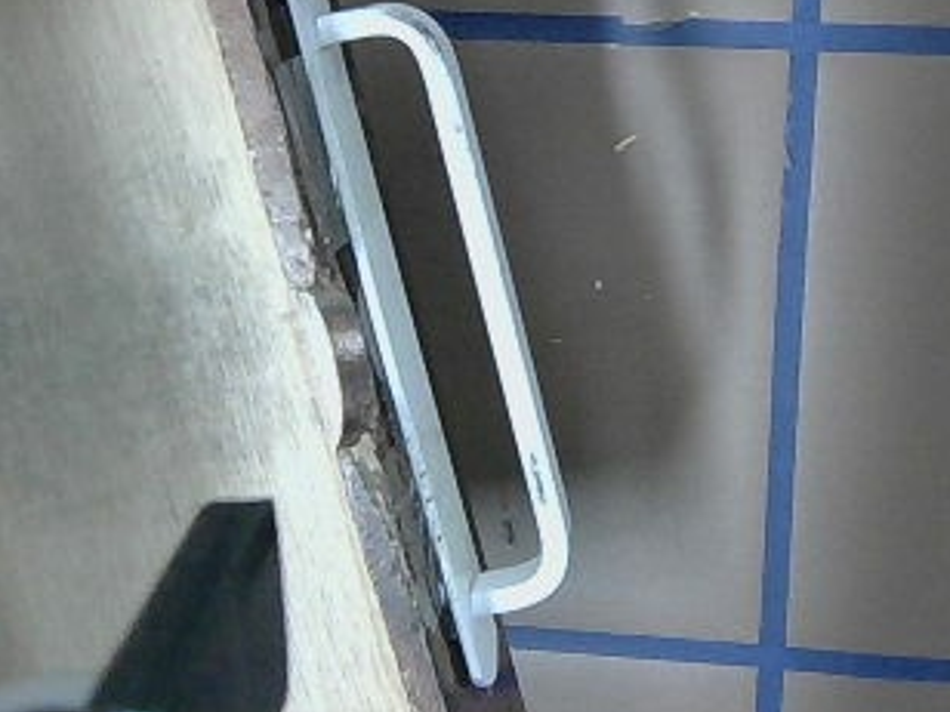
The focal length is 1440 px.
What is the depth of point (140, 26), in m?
0.399
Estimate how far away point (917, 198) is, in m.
0.497
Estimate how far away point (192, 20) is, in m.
0.398
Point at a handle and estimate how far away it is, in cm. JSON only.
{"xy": [479, 593], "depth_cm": 38.6}
